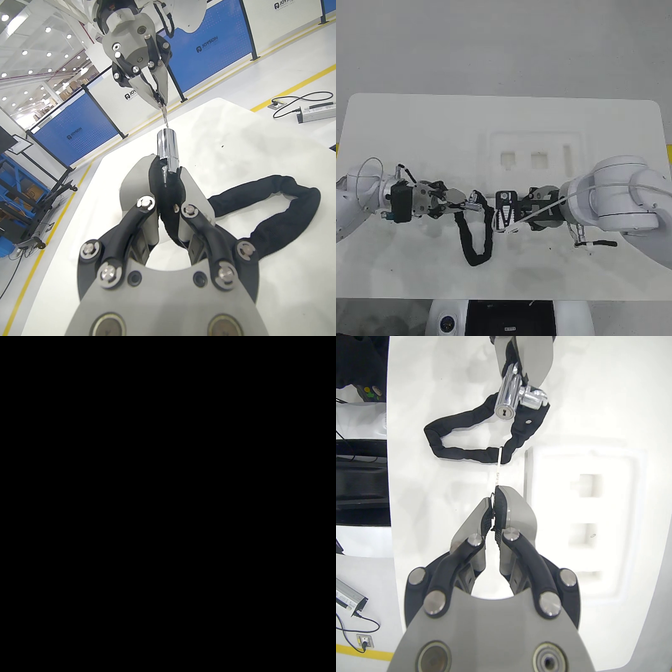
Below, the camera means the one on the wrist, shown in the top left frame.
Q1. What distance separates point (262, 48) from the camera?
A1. 2.64 m

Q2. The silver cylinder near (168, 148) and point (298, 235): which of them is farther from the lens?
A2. point (298, 235)

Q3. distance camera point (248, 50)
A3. 2.58 m

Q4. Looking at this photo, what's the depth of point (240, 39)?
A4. 2.48 m

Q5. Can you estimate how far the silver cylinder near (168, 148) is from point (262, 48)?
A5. 3.72 m

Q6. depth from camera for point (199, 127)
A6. 0.50 m

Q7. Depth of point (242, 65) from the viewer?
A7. 2.67 m

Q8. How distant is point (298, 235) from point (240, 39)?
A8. 3.39 m

